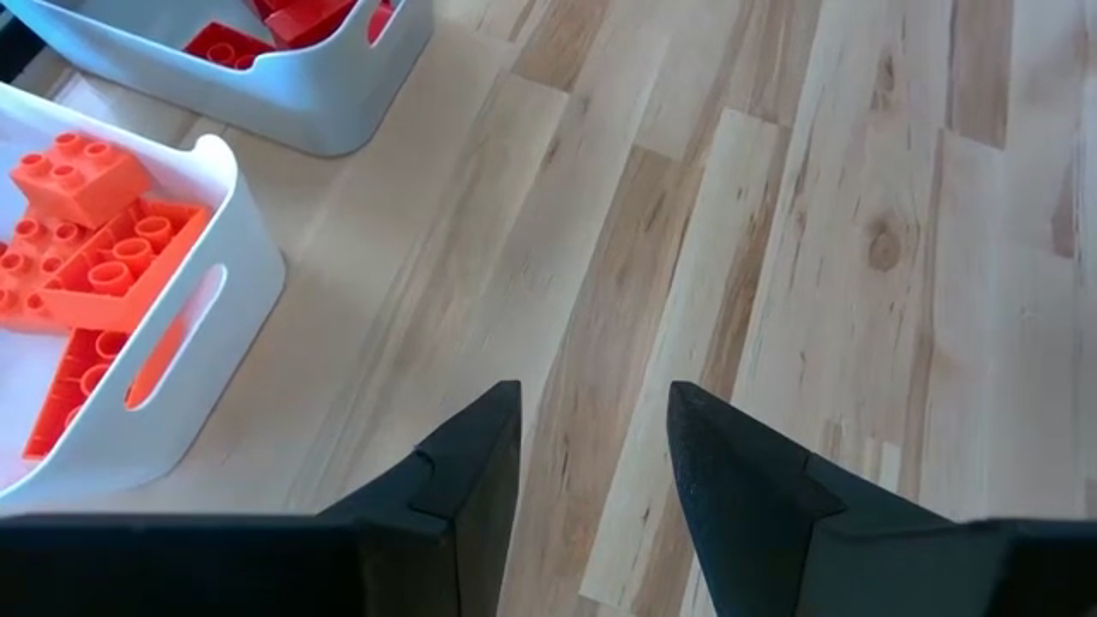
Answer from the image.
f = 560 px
Q: Distance of the white bin at pixel (311,100) relative to the red block at pixel (223,45) (centimeters)? Tell me briefly.
A: Around 8.0 centimetres.
Q: how wide would u say the small orange-red studded plastic brick at pixel (81,179) is
I need it in centimeters. Tell me briefly.
A: I'd say 4.4 centimetres.
Q: Which one's nearer, the red block at pixel (223,45) or the small orange-red studded plastic brick at pixel (81,179)? Tell me briefly.
A: the small orange-red studded plastic brick
